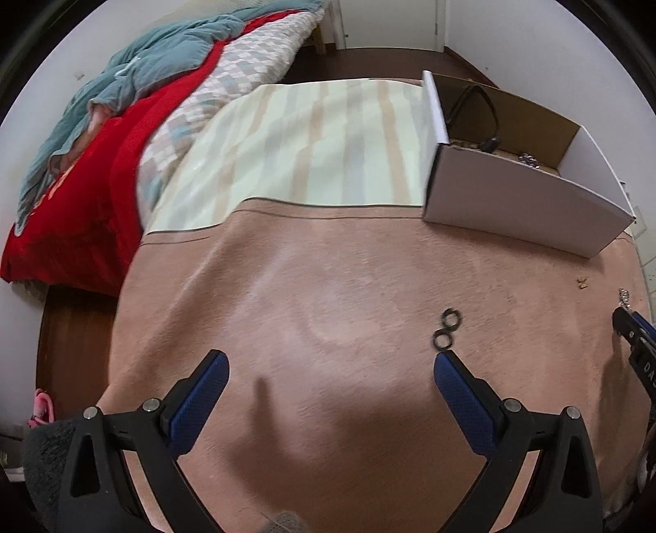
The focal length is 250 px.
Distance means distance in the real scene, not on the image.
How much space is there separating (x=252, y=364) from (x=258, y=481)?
79 mm

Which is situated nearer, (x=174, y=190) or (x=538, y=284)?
(x=538, y=284)

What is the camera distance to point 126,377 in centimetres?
13.1

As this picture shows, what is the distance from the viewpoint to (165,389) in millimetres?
139

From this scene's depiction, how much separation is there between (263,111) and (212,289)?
0.241m

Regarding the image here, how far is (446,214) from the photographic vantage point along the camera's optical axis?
0.513ft

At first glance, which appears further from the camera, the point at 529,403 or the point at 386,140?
the point at 386,140

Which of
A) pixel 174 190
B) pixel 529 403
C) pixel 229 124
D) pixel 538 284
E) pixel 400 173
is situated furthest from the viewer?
pixel 229 124

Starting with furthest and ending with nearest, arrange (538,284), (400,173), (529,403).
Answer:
(400,173) > (538,284) > (529,403)

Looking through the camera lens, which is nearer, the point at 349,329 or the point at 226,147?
the point at 349,329

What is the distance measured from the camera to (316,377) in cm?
13.7

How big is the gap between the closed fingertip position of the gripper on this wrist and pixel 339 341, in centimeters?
1.5

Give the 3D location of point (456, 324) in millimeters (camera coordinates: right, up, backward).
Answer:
(77, -29, -138)

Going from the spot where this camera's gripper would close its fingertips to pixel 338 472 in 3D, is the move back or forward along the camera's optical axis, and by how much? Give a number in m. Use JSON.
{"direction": "back", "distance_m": 0.018}

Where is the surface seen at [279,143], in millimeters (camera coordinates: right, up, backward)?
(-51, 132, -219)

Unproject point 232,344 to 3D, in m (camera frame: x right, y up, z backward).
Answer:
(-0.063, -0.042, -0.149)

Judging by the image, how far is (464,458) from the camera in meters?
0.104

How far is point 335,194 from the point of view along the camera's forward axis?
0.186 metres

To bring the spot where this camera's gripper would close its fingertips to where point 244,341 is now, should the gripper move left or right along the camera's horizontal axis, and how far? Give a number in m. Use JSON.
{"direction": "left", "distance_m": 0.054}

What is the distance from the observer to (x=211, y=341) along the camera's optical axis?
5.91 inches

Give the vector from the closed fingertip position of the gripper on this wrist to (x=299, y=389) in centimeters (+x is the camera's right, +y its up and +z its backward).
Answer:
(-1.7, -3.0, -0.4)

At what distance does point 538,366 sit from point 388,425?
0.108 metres

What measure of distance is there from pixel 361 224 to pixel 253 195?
8.9 cm

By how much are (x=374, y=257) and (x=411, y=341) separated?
0.059 meters

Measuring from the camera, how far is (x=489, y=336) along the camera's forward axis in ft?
0.432

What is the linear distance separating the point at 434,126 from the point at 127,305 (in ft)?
0.898

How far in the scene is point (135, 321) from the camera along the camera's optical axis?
166 mm
